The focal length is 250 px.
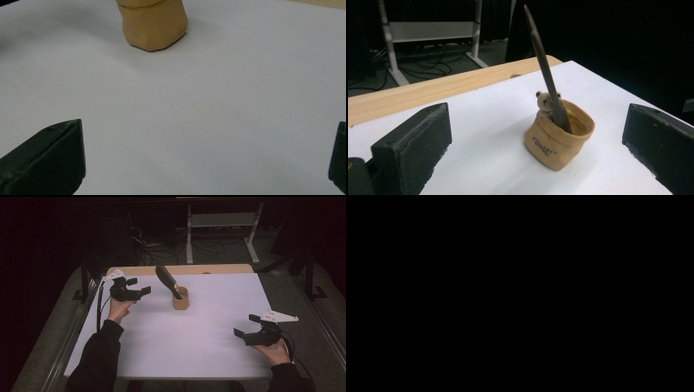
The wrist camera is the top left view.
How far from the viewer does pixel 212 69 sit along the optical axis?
0.271 metres

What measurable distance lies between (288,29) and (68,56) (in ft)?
0.946

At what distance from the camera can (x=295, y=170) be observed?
0.168 meters

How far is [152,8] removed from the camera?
11.31 inches

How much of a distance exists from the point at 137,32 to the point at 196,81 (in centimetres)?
10.3

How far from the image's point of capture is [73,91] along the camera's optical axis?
28.2 centimetres

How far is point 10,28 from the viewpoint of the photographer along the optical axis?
18.27 inches

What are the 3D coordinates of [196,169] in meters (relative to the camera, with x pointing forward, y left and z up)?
(0.182, -0.017, -0.053)

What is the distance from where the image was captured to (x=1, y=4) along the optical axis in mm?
644

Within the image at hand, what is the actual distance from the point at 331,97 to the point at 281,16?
0.550 feet

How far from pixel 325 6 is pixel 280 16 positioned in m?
0.068

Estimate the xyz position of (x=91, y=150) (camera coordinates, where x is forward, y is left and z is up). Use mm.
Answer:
(213, 68, -45)

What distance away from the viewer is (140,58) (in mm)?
315

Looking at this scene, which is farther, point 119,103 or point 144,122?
point 119,103

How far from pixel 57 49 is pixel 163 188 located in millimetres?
282

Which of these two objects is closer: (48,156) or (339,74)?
(48,156)

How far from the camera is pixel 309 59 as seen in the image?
0.258 meters

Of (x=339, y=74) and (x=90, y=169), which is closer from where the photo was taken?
(x=90, y=169)

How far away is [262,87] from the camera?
23.8 centimetres

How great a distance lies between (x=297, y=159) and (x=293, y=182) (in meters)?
0.020

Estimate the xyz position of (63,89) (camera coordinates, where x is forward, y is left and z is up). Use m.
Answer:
(0.290, 0.124, 0.009)

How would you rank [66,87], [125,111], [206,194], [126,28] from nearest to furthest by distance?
1. [206,194]
2. [125,111]
3. [66,87]
4. [126,28]

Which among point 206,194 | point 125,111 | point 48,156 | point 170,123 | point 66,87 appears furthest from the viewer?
point 66,87
